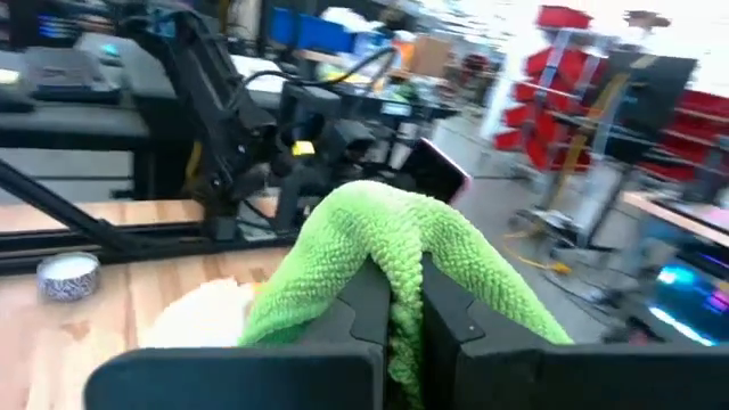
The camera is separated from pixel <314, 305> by 9 cm.
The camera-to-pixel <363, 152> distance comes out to 46 cm.
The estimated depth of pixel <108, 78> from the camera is 88 cm.
